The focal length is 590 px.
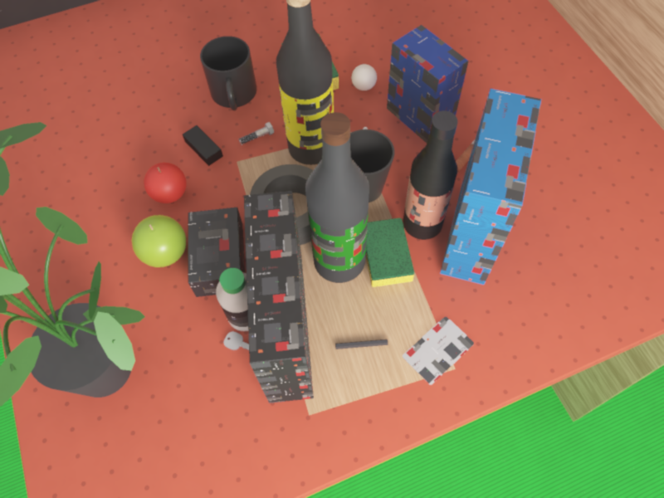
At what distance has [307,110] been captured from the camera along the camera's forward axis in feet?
2.730

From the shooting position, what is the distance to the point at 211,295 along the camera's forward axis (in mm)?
840

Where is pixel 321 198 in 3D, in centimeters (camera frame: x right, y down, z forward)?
(-1.2, -5.7, 67.4)

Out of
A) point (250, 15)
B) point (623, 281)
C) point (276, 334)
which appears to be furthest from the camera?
point (250, 15)

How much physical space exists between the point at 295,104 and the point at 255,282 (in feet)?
0.965

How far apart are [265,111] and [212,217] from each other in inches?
9.87

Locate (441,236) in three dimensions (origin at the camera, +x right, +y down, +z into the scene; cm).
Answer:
(16.4, -1.8, 87.8)

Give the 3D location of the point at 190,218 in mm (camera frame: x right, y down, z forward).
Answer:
(-203, -43, 846)

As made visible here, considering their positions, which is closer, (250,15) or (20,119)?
(20,119)

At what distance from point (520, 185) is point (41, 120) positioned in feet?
2.611

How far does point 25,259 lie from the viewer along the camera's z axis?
0.877m

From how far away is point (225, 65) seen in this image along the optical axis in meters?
1.022

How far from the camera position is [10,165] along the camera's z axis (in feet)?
3.149

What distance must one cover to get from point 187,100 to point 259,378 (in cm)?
56.0

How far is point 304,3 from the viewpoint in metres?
0.703

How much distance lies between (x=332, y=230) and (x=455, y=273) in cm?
21.9

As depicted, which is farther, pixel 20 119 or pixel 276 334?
pixel 20 119

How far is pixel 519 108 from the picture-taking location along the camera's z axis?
0.719m

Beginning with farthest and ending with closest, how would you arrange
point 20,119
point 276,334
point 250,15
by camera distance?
point 250,15, point 20,119, point 276,334

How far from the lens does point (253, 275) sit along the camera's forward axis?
2.173 feet

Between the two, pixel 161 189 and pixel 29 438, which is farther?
pixel 161 189

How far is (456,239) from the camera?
2.479ft

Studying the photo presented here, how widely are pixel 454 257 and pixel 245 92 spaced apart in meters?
0.455
